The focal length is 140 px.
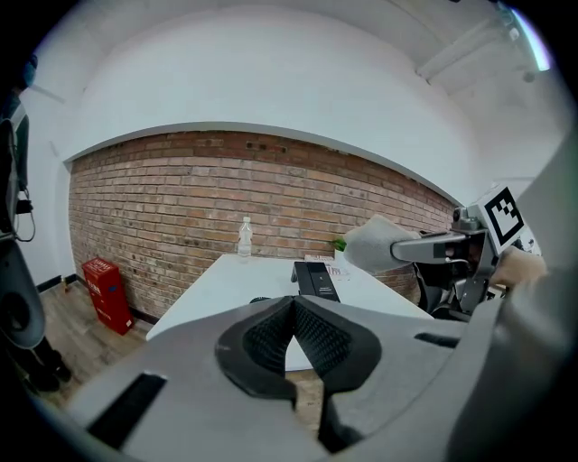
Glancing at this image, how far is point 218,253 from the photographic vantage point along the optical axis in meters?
0.732

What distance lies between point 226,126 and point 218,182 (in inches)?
11.96

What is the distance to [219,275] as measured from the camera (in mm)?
485

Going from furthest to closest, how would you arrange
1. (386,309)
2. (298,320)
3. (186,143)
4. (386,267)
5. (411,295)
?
(411,295)
(186,143)
(386,309)
(386,267)
(298,320)

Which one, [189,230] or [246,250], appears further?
[189,230]

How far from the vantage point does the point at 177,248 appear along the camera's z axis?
0.690m

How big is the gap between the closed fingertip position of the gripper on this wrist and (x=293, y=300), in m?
0.009

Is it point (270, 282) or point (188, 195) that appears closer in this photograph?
point (270, 282)

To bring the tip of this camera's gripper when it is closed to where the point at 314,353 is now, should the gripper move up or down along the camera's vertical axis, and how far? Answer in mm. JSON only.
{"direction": "down", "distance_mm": 28}

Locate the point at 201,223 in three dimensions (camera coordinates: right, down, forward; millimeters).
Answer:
(-505, -38, 697)

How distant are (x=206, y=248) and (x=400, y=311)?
95.8 centimetres

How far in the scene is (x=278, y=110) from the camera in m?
0.542

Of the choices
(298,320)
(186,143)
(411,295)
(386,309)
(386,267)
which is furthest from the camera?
(411,295)

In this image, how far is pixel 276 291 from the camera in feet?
1.468

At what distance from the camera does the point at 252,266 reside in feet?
2.065

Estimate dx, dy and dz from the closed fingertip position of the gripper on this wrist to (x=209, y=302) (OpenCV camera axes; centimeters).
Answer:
(-23.6, 15.4, 21.8)

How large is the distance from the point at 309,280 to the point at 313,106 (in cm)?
82.3

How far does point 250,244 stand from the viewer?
0.631 meters

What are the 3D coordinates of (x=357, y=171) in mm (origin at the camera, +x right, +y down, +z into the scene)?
(429, -376, 789)

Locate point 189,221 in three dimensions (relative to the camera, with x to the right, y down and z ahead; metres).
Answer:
(-0.586, -0.049, 0.683)

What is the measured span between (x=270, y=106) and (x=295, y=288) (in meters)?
0.844

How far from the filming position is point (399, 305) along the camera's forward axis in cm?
38.5

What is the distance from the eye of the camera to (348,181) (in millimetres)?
789

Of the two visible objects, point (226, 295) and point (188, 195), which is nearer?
point (226, 295)

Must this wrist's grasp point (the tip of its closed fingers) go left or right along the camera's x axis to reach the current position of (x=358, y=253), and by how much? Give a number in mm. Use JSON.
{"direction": "right", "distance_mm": 104}

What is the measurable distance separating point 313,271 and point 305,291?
0.316ft

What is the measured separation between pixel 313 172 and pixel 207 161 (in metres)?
0.617
